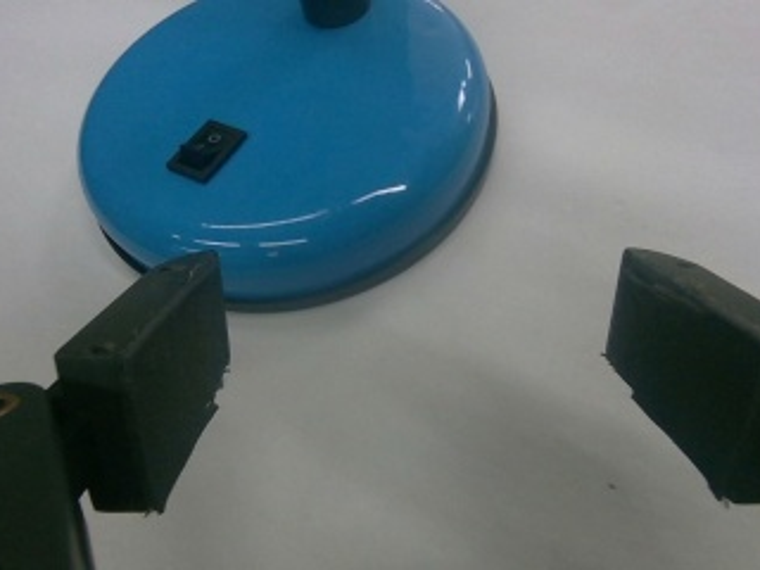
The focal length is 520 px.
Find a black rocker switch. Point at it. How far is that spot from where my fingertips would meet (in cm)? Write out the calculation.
Where the fingertips would meet: at (422, 314), depth ≈ 11.2 cm
Black rocker switch: at (205, 150), depth ≈ 15.2 cm
Forward = object depth - fingertip depth = 15.2 - 11.2 = 4.0 cm
Right of the fingertips ≈ -6.1 cm
Down from the fingertips ≈ -4.6 cm
Distance = √(forward² + right² + down²) = √(4.0² + (-6.1)² + (-4.6)²) = 8.6 cm
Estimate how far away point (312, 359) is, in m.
0.144
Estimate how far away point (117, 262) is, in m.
0.169
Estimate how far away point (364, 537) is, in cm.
12.0
